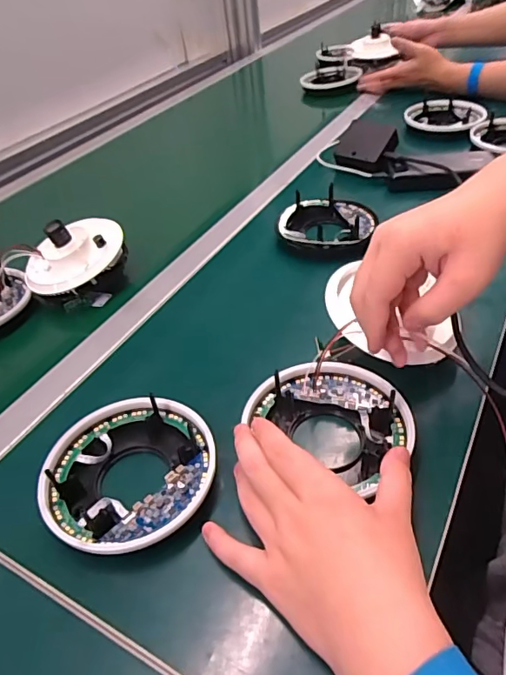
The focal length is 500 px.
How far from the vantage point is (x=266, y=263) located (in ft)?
2.03

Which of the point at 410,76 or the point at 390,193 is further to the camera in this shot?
the point at 410,76

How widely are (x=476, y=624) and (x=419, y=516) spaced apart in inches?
6.43

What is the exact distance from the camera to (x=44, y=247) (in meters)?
0.61

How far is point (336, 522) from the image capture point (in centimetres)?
30.0

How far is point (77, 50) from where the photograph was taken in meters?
1.24

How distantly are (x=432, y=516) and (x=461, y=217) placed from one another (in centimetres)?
20.9

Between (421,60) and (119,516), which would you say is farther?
(421,60)

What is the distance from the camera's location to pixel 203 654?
30.7 cm

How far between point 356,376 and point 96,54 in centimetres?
120.8

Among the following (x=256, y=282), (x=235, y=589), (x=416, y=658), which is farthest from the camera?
(x=256, y=282)

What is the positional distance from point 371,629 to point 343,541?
0.05m

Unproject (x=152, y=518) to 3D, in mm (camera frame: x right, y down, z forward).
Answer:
(-72, 130, 360)

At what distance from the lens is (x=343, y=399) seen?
0.42 m

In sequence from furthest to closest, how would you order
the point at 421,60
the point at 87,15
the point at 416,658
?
1. the point at 87,15
2. the point at 421,60
3. the point at 416,658

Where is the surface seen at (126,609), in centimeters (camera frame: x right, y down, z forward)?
(-8.3, 17.8, 32.9)

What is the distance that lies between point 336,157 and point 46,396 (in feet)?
1.77

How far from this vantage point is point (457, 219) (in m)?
0.34

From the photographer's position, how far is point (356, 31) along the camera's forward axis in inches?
66.01

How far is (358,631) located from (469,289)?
21.5 centimetres

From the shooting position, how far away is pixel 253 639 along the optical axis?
12.37 inches

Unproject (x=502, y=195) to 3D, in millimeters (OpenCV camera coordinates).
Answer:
(172, -98, 345)

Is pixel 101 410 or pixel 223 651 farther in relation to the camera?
pixel 101 410
